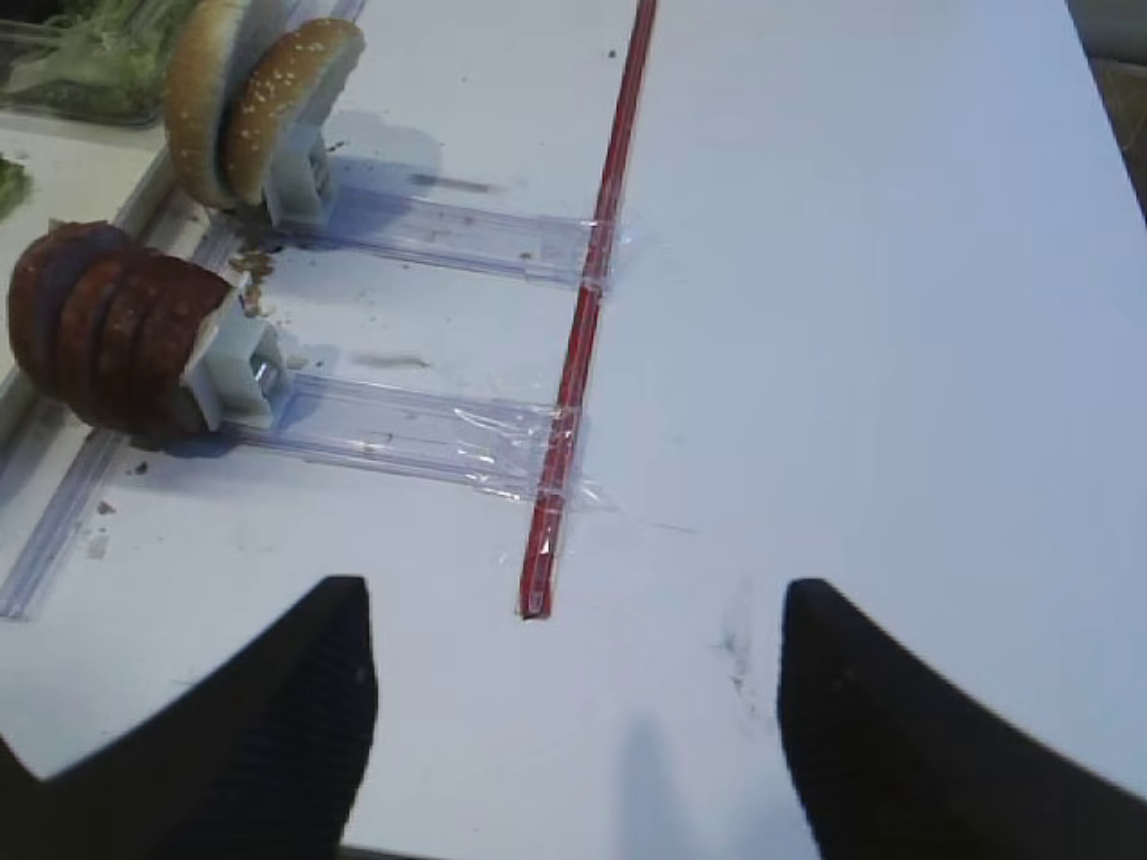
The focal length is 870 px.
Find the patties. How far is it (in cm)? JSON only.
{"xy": [117, 330], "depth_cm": 28.4}
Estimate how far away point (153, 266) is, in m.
0.30
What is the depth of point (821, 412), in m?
0.36
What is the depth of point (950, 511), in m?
0.33
